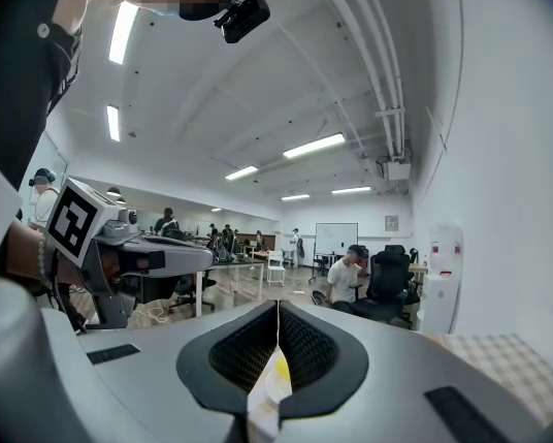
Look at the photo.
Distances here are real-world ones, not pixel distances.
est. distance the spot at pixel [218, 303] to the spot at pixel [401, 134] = 4.04 m.
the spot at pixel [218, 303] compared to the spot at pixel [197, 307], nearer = The spot at pixel [197, 307].
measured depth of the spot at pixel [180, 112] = 2.83 m.
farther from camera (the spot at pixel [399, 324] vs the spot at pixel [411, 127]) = The spot at pixel [411, 127].
